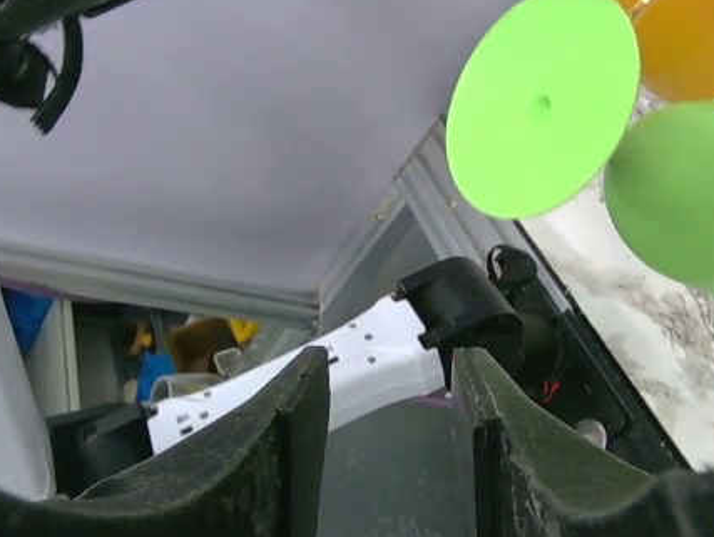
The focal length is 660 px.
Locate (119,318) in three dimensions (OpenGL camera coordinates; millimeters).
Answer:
(-994, -212, -2873)

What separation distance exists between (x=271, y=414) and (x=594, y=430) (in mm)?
441

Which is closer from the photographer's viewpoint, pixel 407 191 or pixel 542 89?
pixel 542 89

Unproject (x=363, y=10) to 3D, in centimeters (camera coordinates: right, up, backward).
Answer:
(0.7, 23.2, -59.6)

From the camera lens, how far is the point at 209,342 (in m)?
2.316

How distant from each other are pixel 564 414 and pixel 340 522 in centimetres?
31.8

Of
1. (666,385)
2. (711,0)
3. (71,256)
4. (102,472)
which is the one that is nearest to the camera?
(711,0)

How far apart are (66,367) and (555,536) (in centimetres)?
244.2

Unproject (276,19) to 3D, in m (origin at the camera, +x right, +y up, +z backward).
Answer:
(-0.068, 0.215, -0.578)

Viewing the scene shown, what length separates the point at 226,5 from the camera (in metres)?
0.557

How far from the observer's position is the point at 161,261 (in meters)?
0.733

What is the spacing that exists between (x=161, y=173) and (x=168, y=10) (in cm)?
16.3

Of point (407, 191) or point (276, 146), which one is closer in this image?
point (276, 146)

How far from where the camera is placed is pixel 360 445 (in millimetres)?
717

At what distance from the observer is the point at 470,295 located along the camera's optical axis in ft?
1.506

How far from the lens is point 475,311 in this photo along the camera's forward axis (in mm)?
450

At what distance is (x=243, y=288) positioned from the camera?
31.19 inches

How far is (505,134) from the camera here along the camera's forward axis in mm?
211

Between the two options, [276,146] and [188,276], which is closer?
[276,146]

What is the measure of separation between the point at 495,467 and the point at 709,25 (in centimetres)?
27.8

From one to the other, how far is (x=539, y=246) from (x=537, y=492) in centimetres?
53.0

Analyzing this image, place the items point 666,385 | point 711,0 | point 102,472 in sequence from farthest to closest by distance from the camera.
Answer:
point 666,385 → point 102,472 → point 711,0

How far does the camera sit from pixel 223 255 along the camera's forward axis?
0.758 metres
